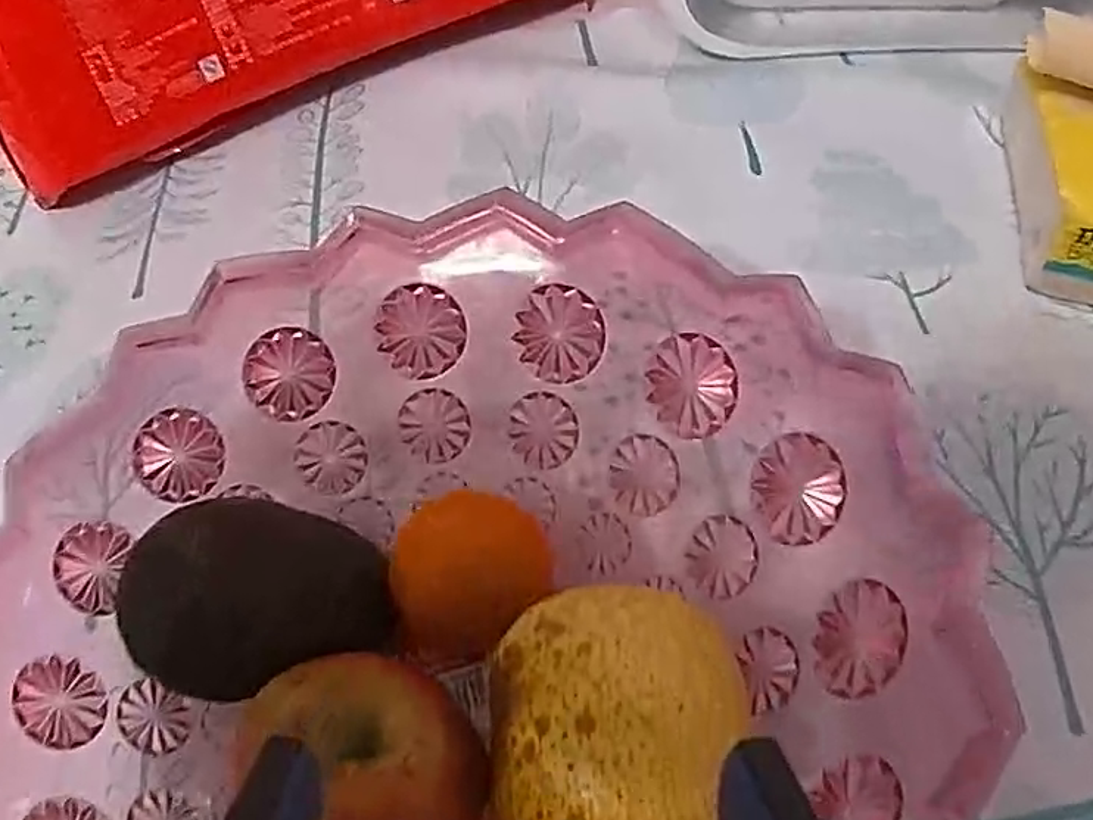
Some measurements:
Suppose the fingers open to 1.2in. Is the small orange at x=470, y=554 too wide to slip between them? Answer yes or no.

yes

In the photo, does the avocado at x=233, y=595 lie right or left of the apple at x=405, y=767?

left

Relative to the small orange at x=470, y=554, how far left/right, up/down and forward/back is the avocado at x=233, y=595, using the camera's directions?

left by 2.4in; down by 0.4in; back by 0.6in

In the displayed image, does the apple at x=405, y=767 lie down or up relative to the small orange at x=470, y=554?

down

